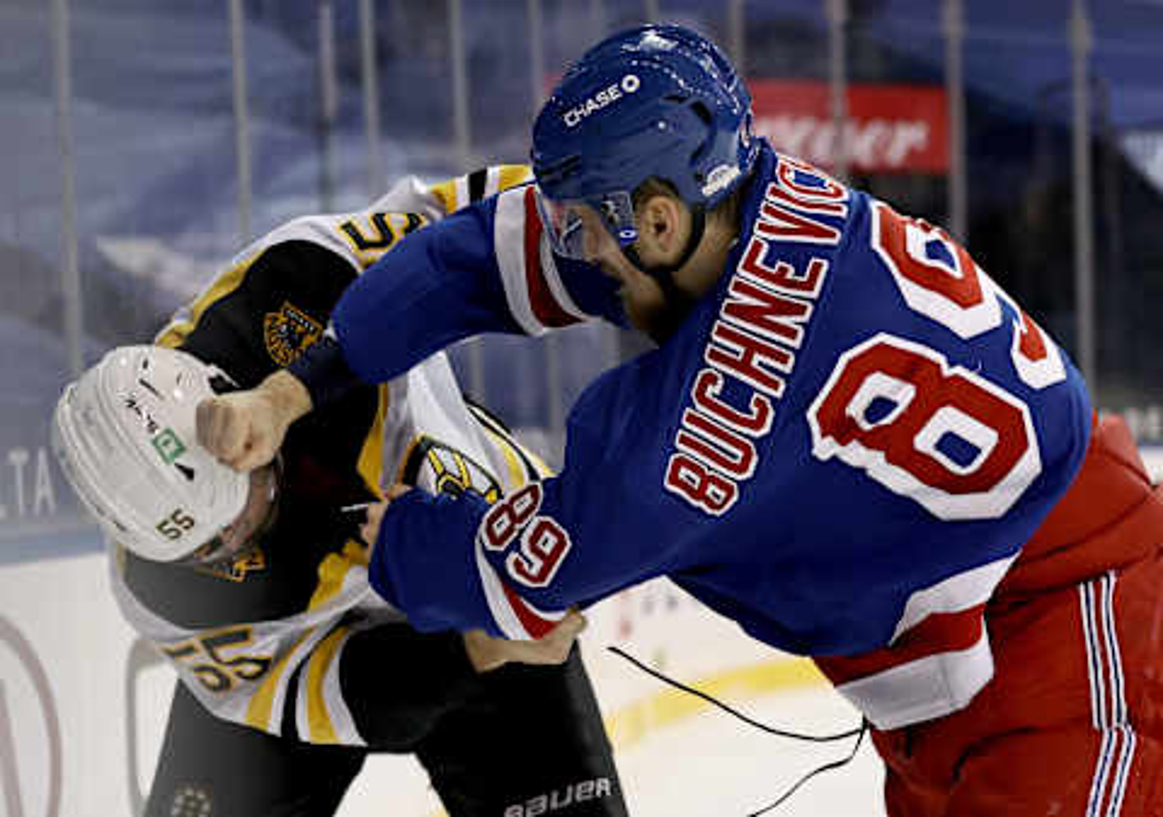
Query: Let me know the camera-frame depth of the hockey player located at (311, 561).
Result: 2.60 meters
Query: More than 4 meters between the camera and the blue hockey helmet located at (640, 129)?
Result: no
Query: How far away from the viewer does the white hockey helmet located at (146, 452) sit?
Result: 2.31 meters
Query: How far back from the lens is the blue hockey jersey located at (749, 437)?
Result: 2.16 meters
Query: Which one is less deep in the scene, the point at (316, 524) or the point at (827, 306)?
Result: the point at (827, 306)
